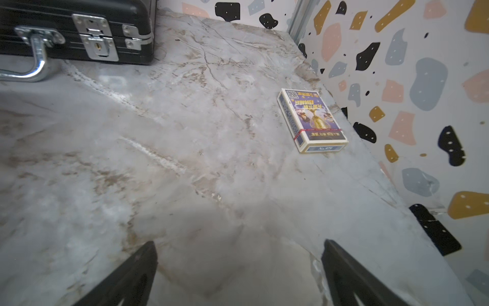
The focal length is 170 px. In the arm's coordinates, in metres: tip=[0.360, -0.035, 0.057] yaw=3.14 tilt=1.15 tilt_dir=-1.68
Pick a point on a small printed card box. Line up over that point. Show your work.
Small printed card box: pixel (312, 120)
Where the gripper would land: (229, 262)
Error right in the image: about 0.094 m
Error up in the image: about 0.143 m
Image right, in the arm's axes = (cos(yaw), sin(yaw)) = (cos(3.14), sin(3.14)) = (-1.000, 0.002)
Image up, in the arm's axes = (-sin(yaw), cos(yaw)) = (-0.002, -1.000)
Move = error right * image right + error up * image up = 0.094 * (-1.000, 0.002) + 0.143 * (-0.002, -1.000) = (-0.094, -0.143) m
Target = tip + move = (0.360, -0.035) + (-0.094, -0.143) = (0.266, -0.178) m
Distance to move = sqrt((-0.094)^2 + (-0.143)^2) = 0.171 m
Already lined up (within 0.02 m)? 0.171 >= 0.02, so no
